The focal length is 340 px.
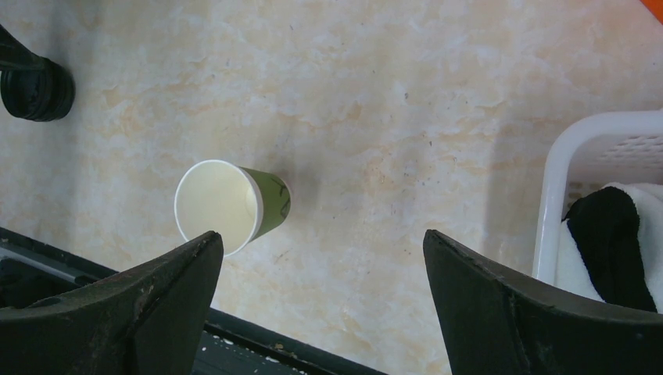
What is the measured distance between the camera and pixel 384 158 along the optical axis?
367mm

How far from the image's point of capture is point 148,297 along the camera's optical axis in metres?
0.087

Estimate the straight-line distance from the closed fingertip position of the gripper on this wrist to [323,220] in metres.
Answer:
0.242

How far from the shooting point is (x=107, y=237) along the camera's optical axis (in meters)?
0.487

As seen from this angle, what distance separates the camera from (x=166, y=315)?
0.097 meters

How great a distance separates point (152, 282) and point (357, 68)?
33.2 centimetres

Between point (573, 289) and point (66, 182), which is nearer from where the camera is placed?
point (573, 289)

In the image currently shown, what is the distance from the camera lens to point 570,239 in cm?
22.2

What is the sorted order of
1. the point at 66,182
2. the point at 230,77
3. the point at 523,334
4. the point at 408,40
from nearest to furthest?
1. the point at 523,334
2. the point at 408,40
3. the point at 230,77
4. the point at 66,182

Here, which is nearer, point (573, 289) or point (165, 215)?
point (573, 289)

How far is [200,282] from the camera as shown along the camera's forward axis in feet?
0.397

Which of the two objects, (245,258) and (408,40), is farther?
(245,258)

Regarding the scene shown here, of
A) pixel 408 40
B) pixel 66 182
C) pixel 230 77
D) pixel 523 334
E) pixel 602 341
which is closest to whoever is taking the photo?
pixel 602 341

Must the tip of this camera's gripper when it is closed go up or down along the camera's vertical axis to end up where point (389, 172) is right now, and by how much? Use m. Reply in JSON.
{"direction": "up", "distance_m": 0.040}

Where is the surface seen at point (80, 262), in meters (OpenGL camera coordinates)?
(-0.386, -0.112, -0.513)

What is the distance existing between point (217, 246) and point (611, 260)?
0.814ft

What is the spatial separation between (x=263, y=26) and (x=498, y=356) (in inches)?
16.31

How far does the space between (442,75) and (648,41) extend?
17.4 cm

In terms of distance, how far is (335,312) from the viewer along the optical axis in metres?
0.391

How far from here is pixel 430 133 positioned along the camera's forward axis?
0.352 m

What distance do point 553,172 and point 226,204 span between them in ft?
0.995

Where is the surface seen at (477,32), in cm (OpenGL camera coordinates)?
(14.6, 15.8, -33.5)

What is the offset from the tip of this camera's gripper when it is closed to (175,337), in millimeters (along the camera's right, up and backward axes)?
(-44, -24, 47)

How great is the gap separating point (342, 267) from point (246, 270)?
12.4cm

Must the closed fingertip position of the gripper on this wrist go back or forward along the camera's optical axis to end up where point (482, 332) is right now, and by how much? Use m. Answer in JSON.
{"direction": "back", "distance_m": 0.055}

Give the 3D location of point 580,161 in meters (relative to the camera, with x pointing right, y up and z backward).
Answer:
(0.196, 0.023, -0.263)

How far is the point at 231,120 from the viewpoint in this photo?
0.419 m
